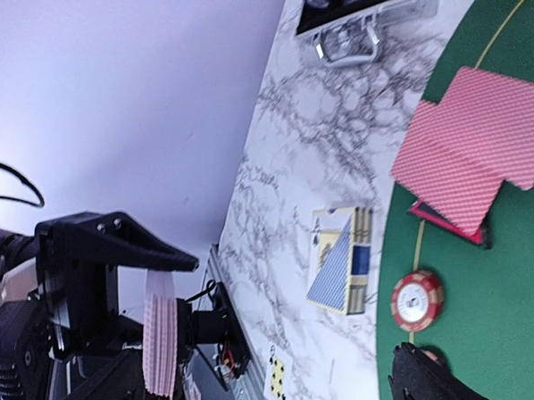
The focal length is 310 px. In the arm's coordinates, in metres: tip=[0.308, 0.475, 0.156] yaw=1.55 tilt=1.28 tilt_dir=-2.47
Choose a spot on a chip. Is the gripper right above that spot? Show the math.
Chip: pixel (417, 305)
Where the gripper would land: (474, 330)
Error right in the picture ≈ -0.036 m
Error up in the picture ≈ 0.021 m
Picture right, in the arm's axes = (cos(yaw), sin(yaw)) = (cos(1.55), sin(1.55)) = (0.021, 1.000)
Picture up, in the arm's axes = (-sin(yaw), cos(yaw)) = (-1.000, 0.021)
Move = error right * picture right + error up * picture up = -0.036 * (0.021, 1.000) + 0.021 * (-1.000, 0.021) = (-0.022, -0.036) m
New position = tip + move = (0.308, 0.475) + (-0.022, -0.036) = (0.286, 0.439) m
Distance to move = sqrt((-0.022)^2 + (-0.036)^2) = 0.042 m
Lined up (within 0.02 m)? 0.042 >= 0.02, so no
